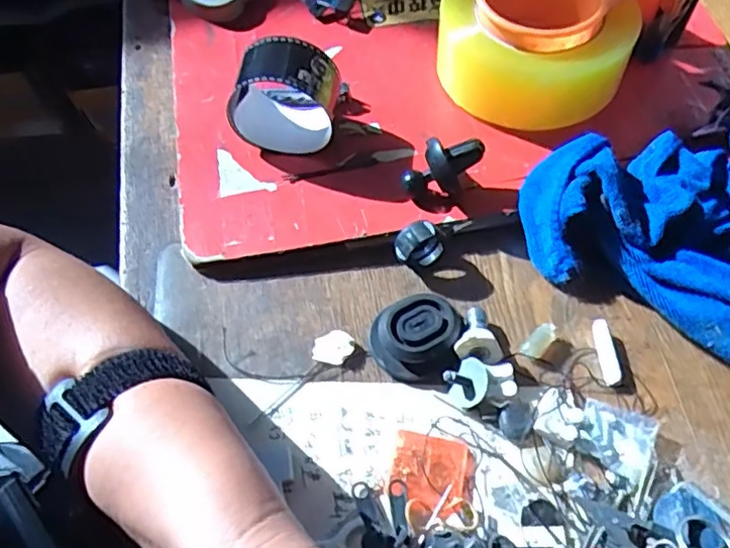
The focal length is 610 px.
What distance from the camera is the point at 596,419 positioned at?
306mm

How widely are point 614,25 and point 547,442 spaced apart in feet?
0.811

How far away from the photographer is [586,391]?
0.322 meters

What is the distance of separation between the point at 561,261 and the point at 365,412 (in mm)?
135

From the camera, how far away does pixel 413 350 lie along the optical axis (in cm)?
31.2

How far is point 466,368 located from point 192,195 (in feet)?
0.638

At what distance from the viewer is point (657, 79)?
1.344ft

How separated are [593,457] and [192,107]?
0.323 metres

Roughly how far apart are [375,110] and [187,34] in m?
0.164

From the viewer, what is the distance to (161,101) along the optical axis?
42.7cm

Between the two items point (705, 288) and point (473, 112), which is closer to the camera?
point (705, 288)

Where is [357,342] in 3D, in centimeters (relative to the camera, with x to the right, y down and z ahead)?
(-0.4, 3.7, 33.1)

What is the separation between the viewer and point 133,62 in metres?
0.447

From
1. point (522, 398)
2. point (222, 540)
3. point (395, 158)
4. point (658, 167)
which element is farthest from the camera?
point (395, 158)

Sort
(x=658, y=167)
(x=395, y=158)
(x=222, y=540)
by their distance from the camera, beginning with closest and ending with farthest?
(x=222, y=540) → (x=658, y=167) → (x=395, y=158)

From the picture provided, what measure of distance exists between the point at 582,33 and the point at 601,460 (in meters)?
0.239

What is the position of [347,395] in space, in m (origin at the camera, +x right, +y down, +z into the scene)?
(-0.009, 0.062, 0.318)

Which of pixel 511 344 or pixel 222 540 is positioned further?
pixel 511 344

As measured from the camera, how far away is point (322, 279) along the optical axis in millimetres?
351

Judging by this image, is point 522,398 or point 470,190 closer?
point 522,398

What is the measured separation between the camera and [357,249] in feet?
1.165

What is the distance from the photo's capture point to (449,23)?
39.2cm

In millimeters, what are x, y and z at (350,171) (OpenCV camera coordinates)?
(-9, -63, 375)
